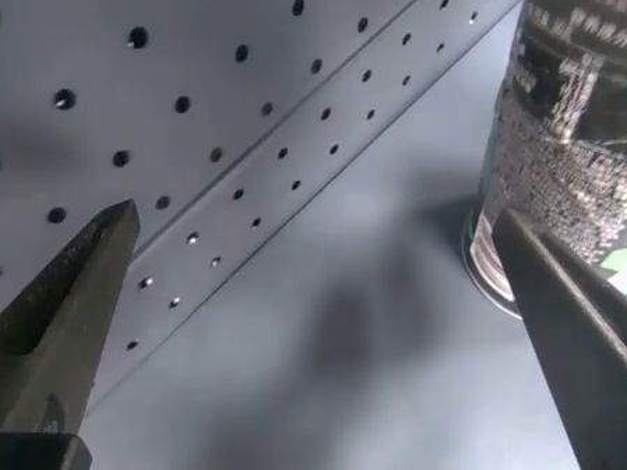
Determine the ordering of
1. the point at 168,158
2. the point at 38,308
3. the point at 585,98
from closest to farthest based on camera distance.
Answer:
the point at 38,308 → the point at 585,98 → the point at 168,158

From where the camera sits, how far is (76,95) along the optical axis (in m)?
0.12

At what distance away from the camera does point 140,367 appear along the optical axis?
0.19m

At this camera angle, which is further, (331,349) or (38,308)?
(331,349)

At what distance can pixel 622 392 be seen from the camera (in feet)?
0.26

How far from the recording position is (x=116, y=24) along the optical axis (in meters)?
0.12

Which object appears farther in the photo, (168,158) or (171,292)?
(171,292)

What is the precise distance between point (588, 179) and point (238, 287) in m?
0.14

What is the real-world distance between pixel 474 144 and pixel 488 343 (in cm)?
9.0

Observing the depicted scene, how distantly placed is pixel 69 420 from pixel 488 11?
242 mm

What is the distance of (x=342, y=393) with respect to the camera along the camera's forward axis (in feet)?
0.56

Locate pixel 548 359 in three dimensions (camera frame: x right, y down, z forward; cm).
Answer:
(5.0, 2.7, 10.1)

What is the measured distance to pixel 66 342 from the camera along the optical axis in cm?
8.3

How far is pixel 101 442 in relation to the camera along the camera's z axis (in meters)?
0.18

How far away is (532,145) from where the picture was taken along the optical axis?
0.13m

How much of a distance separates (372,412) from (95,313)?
107 mm

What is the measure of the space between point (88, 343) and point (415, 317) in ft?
0.40

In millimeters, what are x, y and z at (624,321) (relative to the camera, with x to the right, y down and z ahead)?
(57, 16, 88)

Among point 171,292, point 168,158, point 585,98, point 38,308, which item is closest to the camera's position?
point 38,308

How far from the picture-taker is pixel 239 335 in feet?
0.62

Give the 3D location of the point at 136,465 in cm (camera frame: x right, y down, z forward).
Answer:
(-6.9, 9.1, 17.3)

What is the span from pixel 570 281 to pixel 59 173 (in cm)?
13.3

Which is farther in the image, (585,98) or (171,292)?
(171,292)
